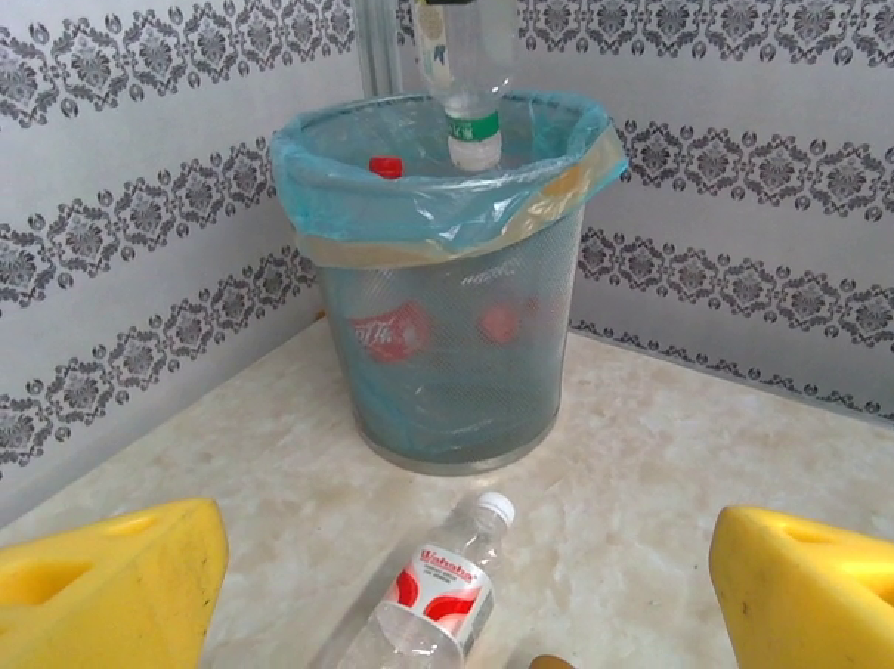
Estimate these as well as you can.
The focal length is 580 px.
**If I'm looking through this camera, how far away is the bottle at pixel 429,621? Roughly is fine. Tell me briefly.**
Looks like 35 cm.

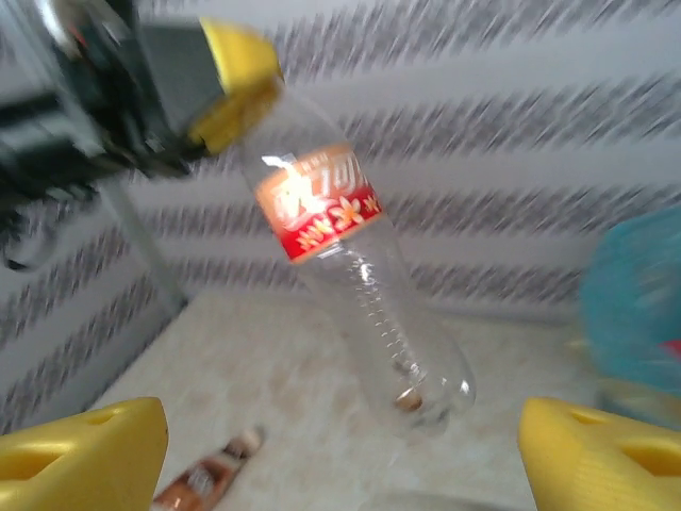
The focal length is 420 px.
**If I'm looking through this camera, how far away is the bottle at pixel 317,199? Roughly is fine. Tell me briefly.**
Looks like 21 cm.

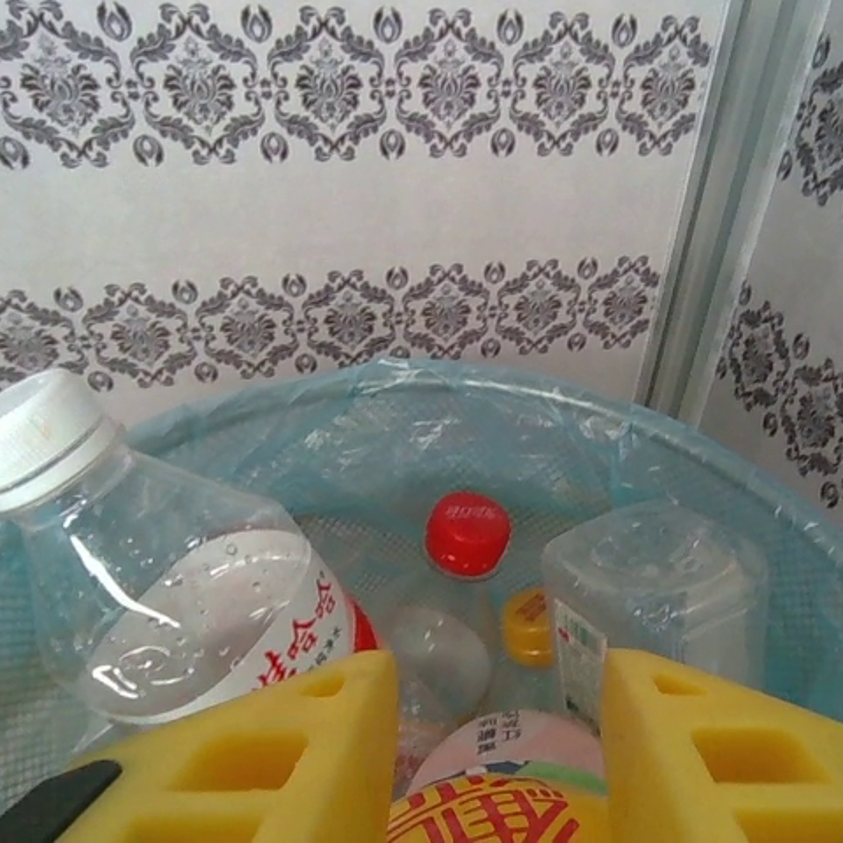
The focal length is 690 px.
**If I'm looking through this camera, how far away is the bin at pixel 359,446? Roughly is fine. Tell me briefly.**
Looks like 25 cm.

